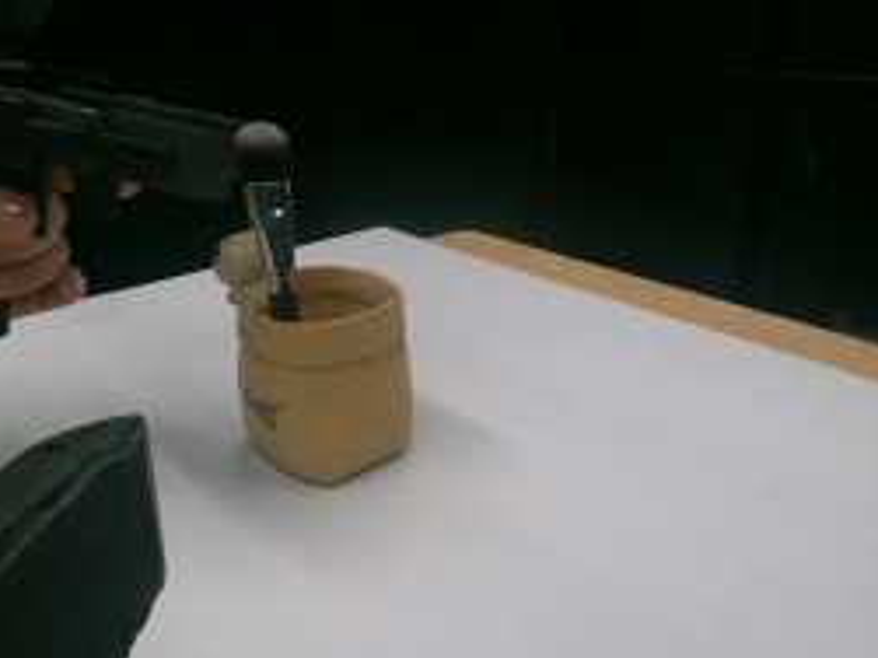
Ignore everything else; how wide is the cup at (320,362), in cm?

That'd be about 7.4 cm.

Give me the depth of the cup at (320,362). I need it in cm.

About 30.9 cm.

